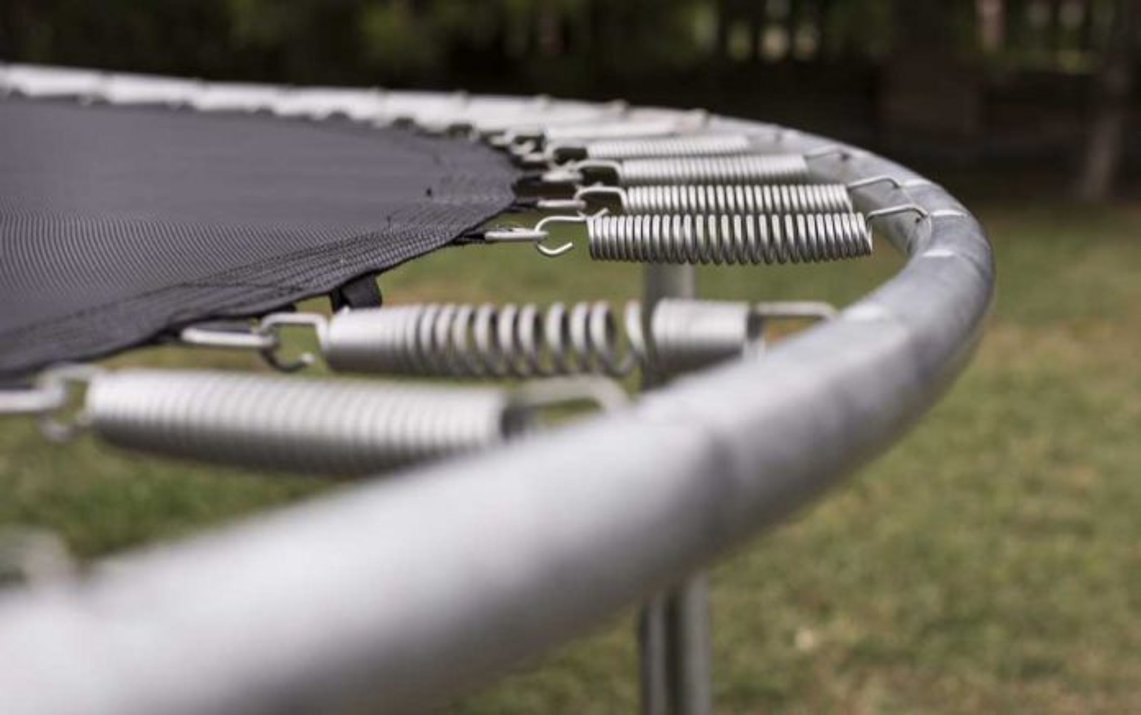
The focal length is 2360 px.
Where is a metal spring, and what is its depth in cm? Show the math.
Pixel: (536, 340)
Edge pixels: (323, 343), (756, 333)
Size in pixels = √((756 − 323)² + (343 − 333)²) = 433 px
True size ≈ 12.5 cm
Depth = focal length × true size ÷ size in pixels = 2360 × 12.5 ÷ 433 = 68.1 cm
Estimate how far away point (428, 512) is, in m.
0.467
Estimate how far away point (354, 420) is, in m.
0.554
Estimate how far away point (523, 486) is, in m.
0.477
